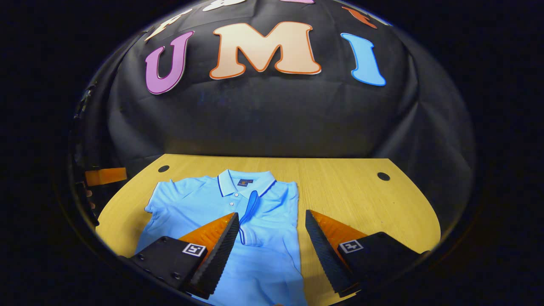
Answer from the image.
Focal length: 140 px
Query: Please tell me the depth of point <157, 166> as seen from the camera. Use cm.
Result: 44.6 cm
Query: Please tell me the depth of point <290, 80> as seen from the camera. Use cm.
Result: 35.8 cm
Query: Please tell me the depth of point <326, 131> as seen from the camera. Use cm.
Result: 44.5 cm
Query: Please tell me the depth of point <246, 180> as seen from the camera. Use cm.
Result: 38.4 cm
